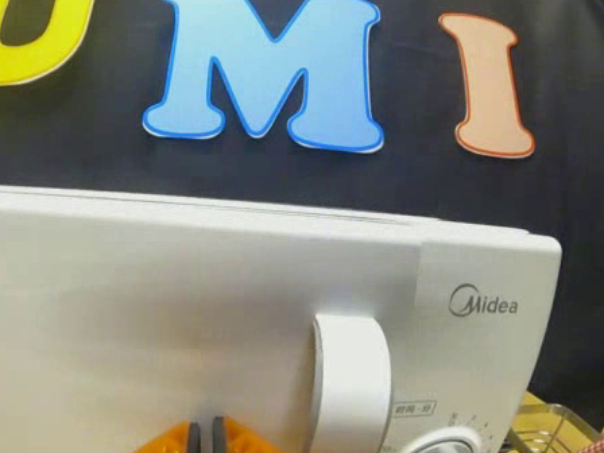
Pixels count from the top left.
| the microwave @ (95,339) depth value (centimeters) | 13.0 |
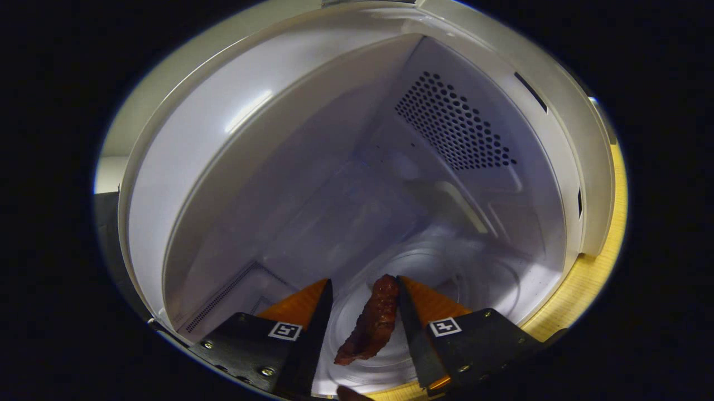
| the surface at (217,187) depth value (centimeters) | 7.1 |
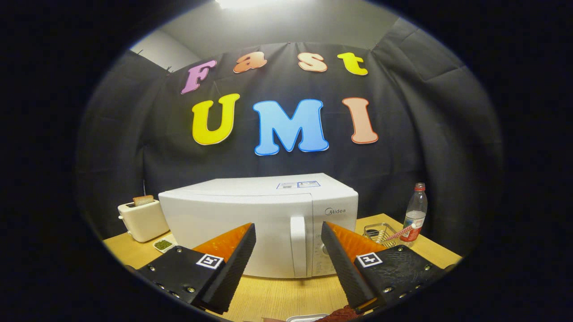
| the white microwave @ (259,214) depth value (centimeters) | 20.0 |
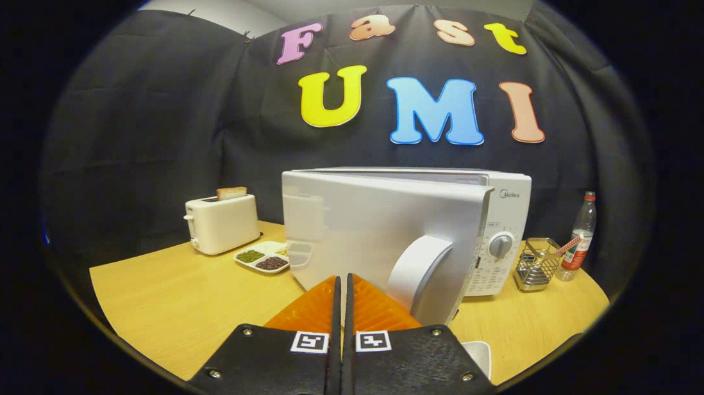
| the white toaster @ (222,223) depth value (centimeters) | 49.4 |
